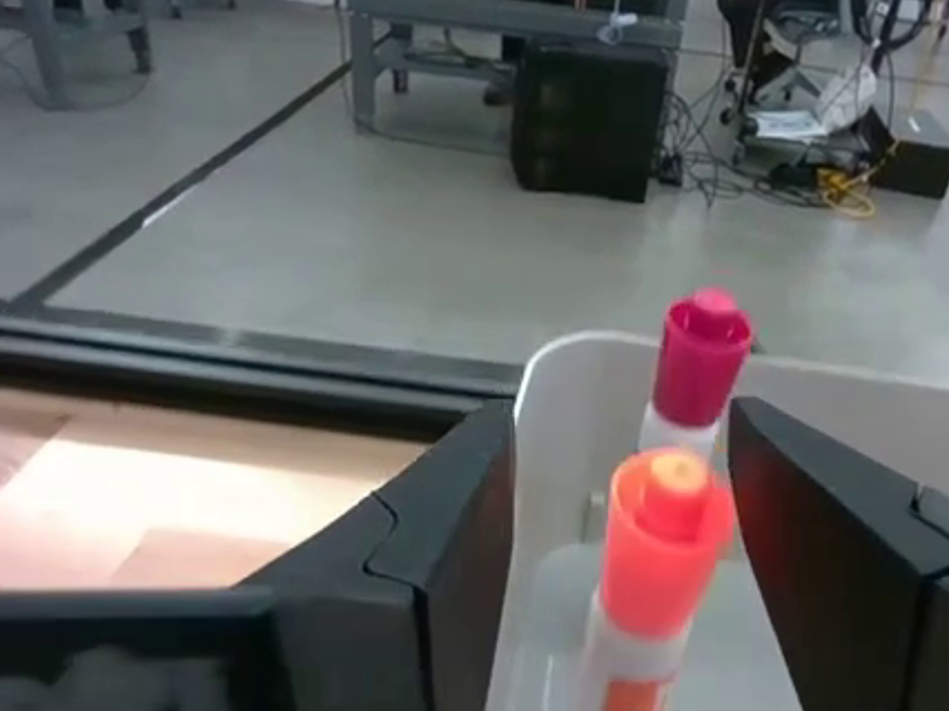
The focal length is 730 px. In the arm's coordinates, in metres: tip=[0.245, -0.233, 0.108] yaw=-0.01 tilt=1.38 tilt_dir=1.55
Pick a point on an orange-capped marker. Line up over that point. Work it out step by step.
Orange-capped marker: pixel (667, 520)
Where the gripper would land: (638, 436)
Error right in the picture ≈ 0.003 m
Error up in the picture ≈ -0.014 m
Picture right, in the arm's axes = (cos(yaw), sin(yaw)) = (cos(-0.01), sin(-0.01)) = (1.000, -0.010)
Picture up, in the arm's axes = (-sin(yaw), cos(yaw)) = (0.010, 1.000)
Move = error right × picture right + error up × picture up = 0.003 × (1.000, -0.010) + (-0.014) × (0.010, 1.000) = (0.003, -0.014) m
Target = tip + move = (0.245, -0.233) + (0.003, -0.014) = (0.248, -0.247) m
Length of the move = √(0.003² + (-0.014)²) = 0.014 m
Lined up before the move (within 0.02 m)? 0.014 < 0.02, so yes
